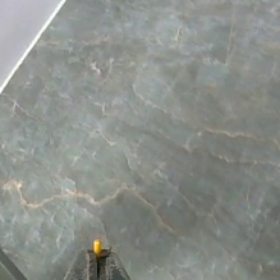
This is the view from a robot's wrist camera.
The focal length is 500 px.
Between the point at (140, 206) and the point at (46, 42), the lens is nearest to the point at (140, 206).
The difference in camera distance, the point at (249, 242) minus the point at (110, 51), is -17.8 centimetres.
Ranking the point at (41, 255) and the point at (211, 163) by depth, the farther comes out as the point at (41, 255).
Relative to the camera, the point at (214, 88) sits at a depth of 45.9 centimetres.
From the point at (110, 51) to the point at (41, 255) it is 23.5 centimetres.
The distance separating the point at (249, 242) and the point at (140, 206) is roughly 11.7 centimetres.
